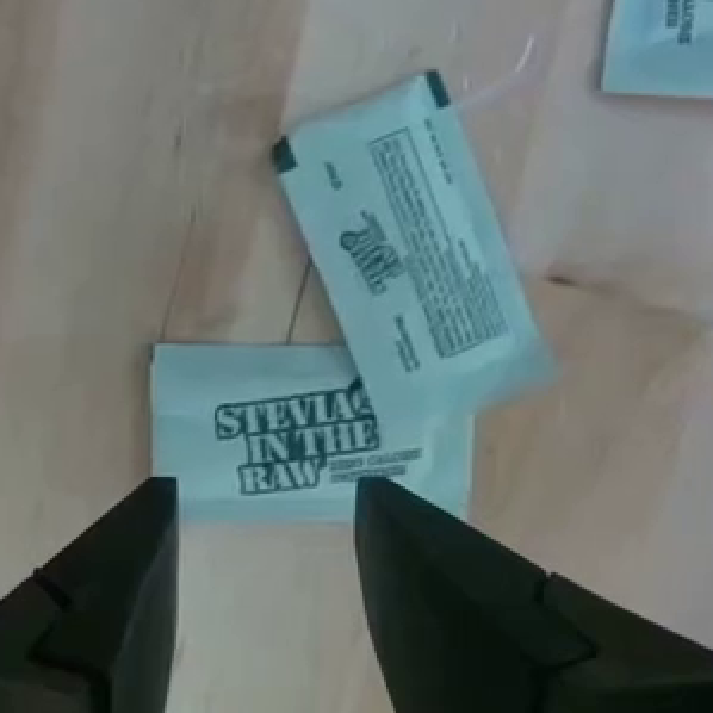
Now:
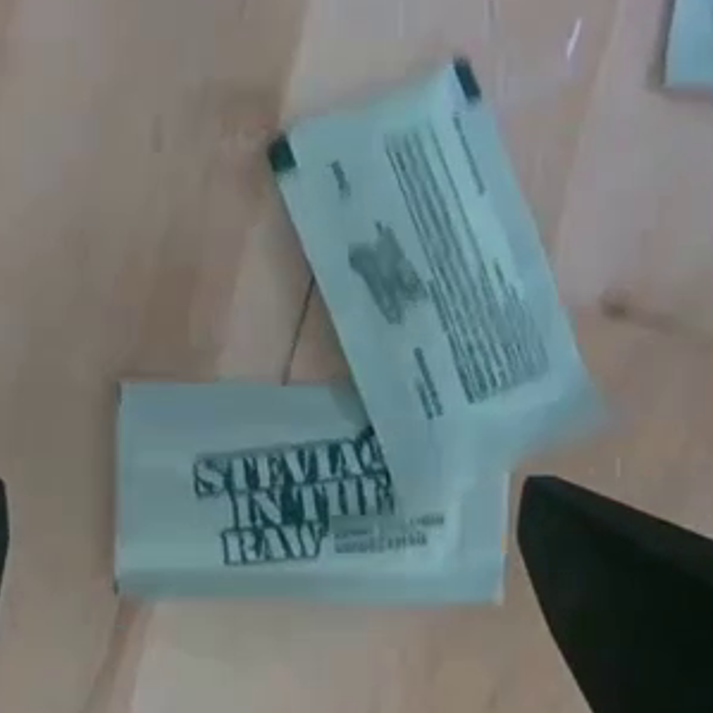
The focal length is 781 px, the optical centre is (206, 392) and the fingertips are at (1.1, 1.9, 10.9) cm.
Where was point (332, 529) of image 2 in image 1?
[329, 463]
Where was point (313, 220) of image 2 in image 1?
[310, 209]
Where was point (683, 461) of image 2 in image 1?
[616, 403]
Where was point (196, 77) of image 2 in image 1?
[210, 90]
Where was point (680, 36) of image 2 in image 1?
[614, 50]
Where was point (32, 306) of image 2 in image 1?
[76, 284]
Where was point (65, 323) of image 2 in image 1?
[104, 297]
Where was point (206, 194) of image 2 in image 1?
[219, 189]
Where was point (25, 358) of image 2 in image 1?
[71, 328]
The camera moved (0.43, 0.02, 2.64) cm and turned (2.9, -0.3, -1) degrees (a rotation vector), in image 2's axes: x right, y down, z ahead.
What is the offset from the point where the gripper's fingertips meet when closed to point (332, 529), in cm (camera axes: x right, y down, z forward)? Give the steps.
Same point in image 1: (329, 463)
Lens distortion: small
Without the rotation = (329, 463) rotated by (-2.9, 0.3, 1) degrees = (332, 505)
Shift in y = 505 - 529 = -24 px
Pixels from centre = 505 - 392 = 113 px
Depth = (focal length · move down - pixels from centre · move ahead) / shift = (781 · 0.02 - 113 · 2.64) / (-24) = (15.62 - 298.32) / (-24) = -282.7 / (-24) = 11.8 cm
Right of the camera = (x - centre x) · depth / focal length = (332 - 206) · 11.8 / 781 = 1.9 cm
Down from the camera = (y - centre y) · depth / focal length = (529 - 392) · 11.8 / 781 = 2.1 cm
Offset = (right, down, depth) - fingertips = (1.9, 2.1, 11.8) - (1.1, 1.9, 10.9) = (0.8, 0.2, 0.9) cm
Between the fingers? maybe
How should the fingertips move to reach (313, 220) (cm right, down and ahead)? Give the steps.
Same point in image 1: (310, 209)
Lens distortion: small
Without the rotation = (310, 209) rotated by (-2.9, 0.3, 1) degrees = (316, 252)
Shift in y = 252 - 220 = 32 px
Pixels from centre = 252 - 392 = -140 px
Depth = (focal length · move down - pixels from centre · move ahead) / shift = (781 · 0.02 - (-140) · 2.64) / 32 = (15.62 - (-369.6)) / 32 = 385.22 / 32 = 12.0 cm
Right of the camera = (x - centre x) · depth / focal length = (313 - 206) · 12.0 / 781 = 1.6 cm
Down from the camera = (y - centre y) · depth / focal length = (220 - 392) · 12.0 / 781 = -2.6 cm
Offset = (right, down, depth) - fingertips = (1.6, -2.6, 12.0) - (1.1, 1.9, 10.9) = (0.5, -4.5, 1.1) cm
Between the fingers? no
